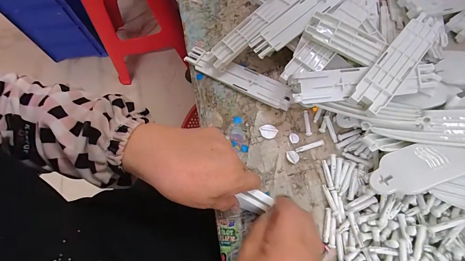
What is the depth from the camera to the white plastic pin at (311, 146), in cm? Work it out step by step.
Edge pixels: (295, 151), (323, 141)
True span across the view ≈ 4.1 cm
Span in the image = sqrt((323 - 295)^2 + (151 - 141)^2) = 30 px
Focal length ≈ 260 px
Depth = focal length * true span / span in the image = 260 * 4.1 / 30 = 35.5 cm
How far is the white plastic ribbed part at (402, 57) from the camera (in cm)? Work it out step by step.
Edge pixels: (439, 18), (368, 110)
True span across the view ≈ 14.6 cm
Span in the image = sqrt((439 - 368)^2 + (110 - 18)^2) = 116 px
Depth = focal length * true span / span in the image = 260 * 14.6 / 116 = 32.7 cm
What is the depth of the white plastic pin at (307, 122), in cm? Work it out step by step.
Edge pixels: (306, 109), (309, 136)
True span across the view ≈ 3.8 cm
Span in the image = sqrt((309 - 306)^2 + (136 - 109)^2) = 27 px
Depth = focal length * true span / span in the image = 260 * 3.8 / 27 = 36.6 cm
